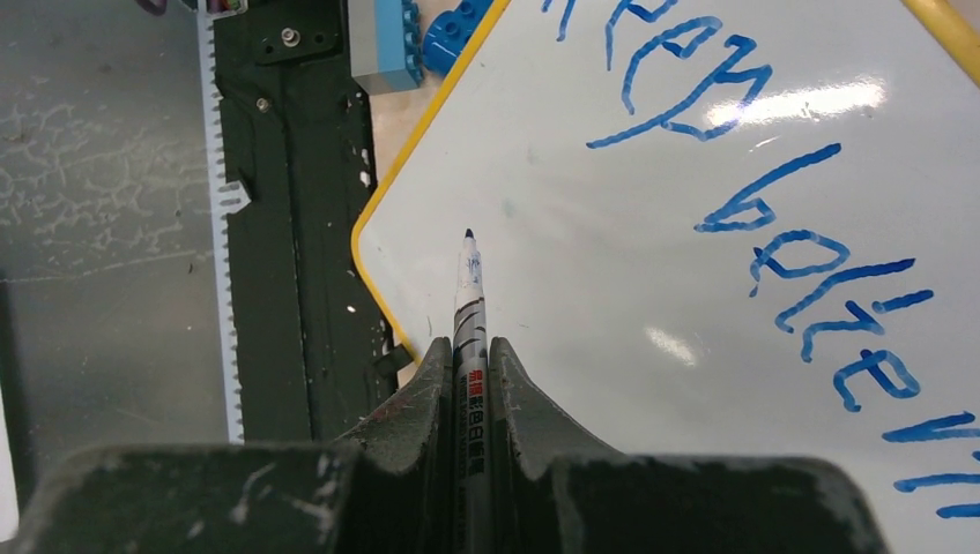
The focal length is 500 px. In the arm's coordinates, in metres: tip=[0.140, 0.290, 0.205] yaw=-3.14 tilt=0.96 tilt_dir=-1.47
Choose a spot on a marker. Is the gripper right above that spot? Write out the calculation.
Marker: at (474, 493)
Spot straight below the gripper: (520, 336)
Error right in the image ≈ 0.008 m (as if seen from straight overhead; perspective puts the point's pixel left of the landing spot)
Error up in the image ≈ -0.023 m
Image right, in the arm's axes = (cos(yaw), sin(yaw)) = (cos(-3.14), sin(-3.14)) = (-1.000, -0.002)
Image up, in the arm's axes = (-sin(yaw), cos(yaw)) = (0.002, -1.000)
Move = error right × image right + error up × image up = 0.008 × (-1.000, -0.002) + (-0.023) × (0.002, -1.000) = (-0.008, 0.023) m
Target = tip + move = (0.140, 0.290) + (-0.008, 0.023) = (0.132, 0.313) m
Length of the move = √((-0.008)² + 0.023²) = 0.024 m
Lined up (within 0.02 m)? 0.024 ≥ 0.02, so no
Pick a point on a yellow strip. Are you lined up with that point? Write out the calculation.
Yellow strip: at (948, 25)
Spot straight below the gripper: (520, 336)
Error right in the image ≈ 0.123 m
Error up in the image ≈ 0.085 m
Image right, in the arm's axes = (cos(yaw), sin(yaw)) = (cos(-3.14), sin(-3.14)) = (-1.000, -0.002)
Image up, in the arm's axes = (-sin(yaw), cos(yaw)) = (0.002, -1.000)
Move = error right × image right + error up × image up = 0.123 × (-1.000, -0.002) + 0.085 × (0.002, -1.000) = (-0.123, -0.085) m
Target = tip + move = (0.140, 0.290) + (-0.123, -0.085) = (0.017, 0.205) m
Length of the move = √((-0.123)² + (-0.085)²) = 0.150 m
Lined up (within 0.02 m)? 0.150 ≥ 0.02, so no
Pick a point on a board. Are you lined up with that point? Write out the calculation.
Board: at (699, 158)
Spot straight below the gripper: (520, 336)
Error right in the image ≈ 0.073 m
Error up in the image ≈ 0.066 m
Image right, in the arm's axes = (cos(yaw), sin(yaw)) = (cos(-3.14), sin(-3.14)) = (-1.000, -0.002)
Image up, in the arm's axes = (-sin(yaw), cos(yaw)) = (0.002, -1.000)
Move = error right × image right + error up × image up = 0.073 × (-1.000, -0.002) + 0.066 × (0.002, -1.000) = (-0.073, -0.066) m
Target = tip + move = (0.140, 0.290) + (-0.073, -0.066) = (0.067, 0.224) m
Length of the move = √((-0.073)² + (-0.066)²) = 0.098 m
Lined up (within 0.02 m)? 0.098 ≥ 0.02, so no
